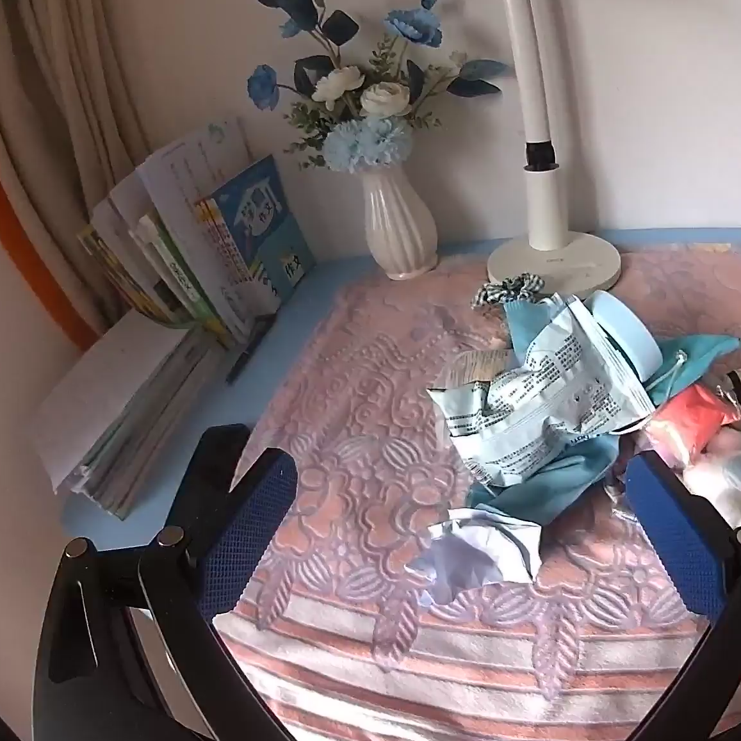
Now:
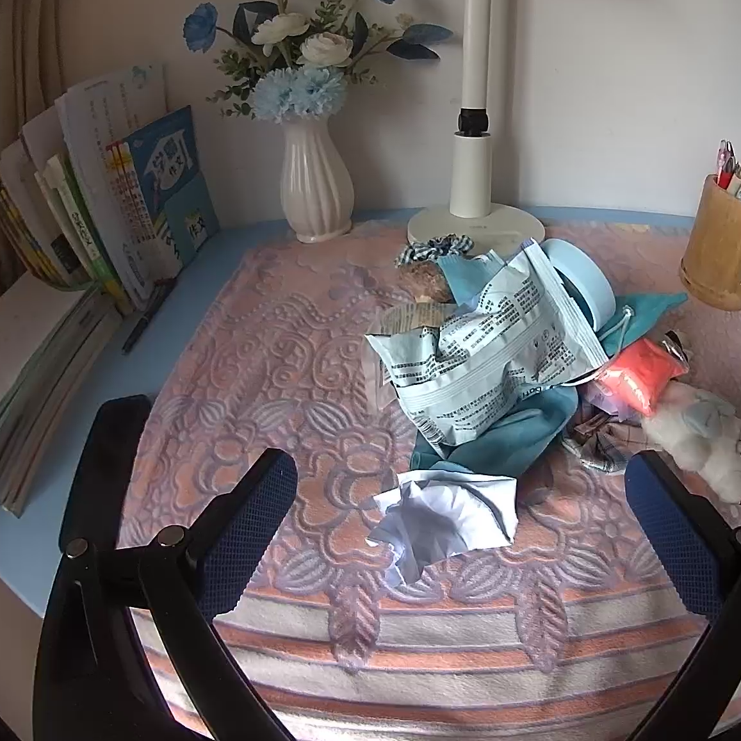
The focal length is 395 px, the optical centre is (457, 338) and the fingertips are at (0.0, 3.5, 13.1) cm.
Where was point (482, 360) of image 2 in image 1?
[522, 416]
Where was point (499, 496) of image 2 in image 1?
[527, 539]
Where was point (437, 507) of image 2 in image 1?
[474, 543]
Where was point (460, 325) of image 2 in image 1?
[507, 381]
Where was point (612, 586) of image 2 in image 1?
[628, 628]
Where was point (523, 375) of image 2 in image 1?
[564, 428]
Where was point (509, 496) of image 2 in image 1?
[535, 540]
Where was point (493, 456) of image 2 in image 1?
[535, 499]
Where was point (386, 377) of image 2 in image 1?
[446, 423]
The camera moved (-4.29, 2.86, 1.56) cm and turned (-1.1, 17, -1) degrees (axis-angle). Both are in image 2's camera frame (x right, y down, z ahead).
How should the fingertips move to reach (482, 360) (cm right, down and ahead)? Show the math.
In image 1: (522, 416)
Lens distortion: small
With the camera's turn undone = (522, 416) rotated by (1.1, -17, 1) degrees = (403, 408)
Disparity in x = 403 - 482 = -79 px
Pixels from centre = 403 - 457 = -54 px
Depth = (focal length · move right - pixels from centre · move ahead) / disparity = (395 · (-4.29) - (-54) · 1.56) / (-79) = (-1694.55 - (-84.24)) / (-79) = -1610.31 / (-79) = 20.4 cm
Right of the camera = (x - centre x) · depth / focal length = (482 - 457) · 20.4 / 395 = 1.3 cm
Down from the camera = (y - centre y) · depth / focal length = (360 - 338) · 20.4 / 395 = 1.1 cm
Offset = (right, down, depth) - fingertips = (1.3, 1.1, 20.4) - (0.0, 3.5, 13.1) = (1.3, -2.4, 7.3) cm
Is that point where the fingertips would close? no
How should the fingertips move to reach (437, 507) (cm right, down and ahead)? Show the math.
In image 1: (474, 543)
Lens distortion: noticeable, but triangulation still works here
With the camera's turn undone = (474, 543) rotated by (1.1, -17, 1) degrees = (351, 539)
Disparity in x = 351 - 437 = -86 px
Pixels from centre = 351 - 457 = -106 px
Depth = (focal length · move right - pixels from centre · move ahead) / disparity = (395 · (-4.29) - (-106) · 1.56) / (-86) = (-1694.55 - (-165.36)) / (-86) = -1529.19 / (-86) = 17.8 cm
Right of the camera ≈ -1.0 cm
Down from the camera ≈ 8.1 cm
Offset = (right, down, depth) - fingertips = (-1.0, 8.1, 17.8) - (0.0, 3.5, 13.1) = (-1.0, 4.6, 4.7) cm
Is that point where the fingertips would close? no
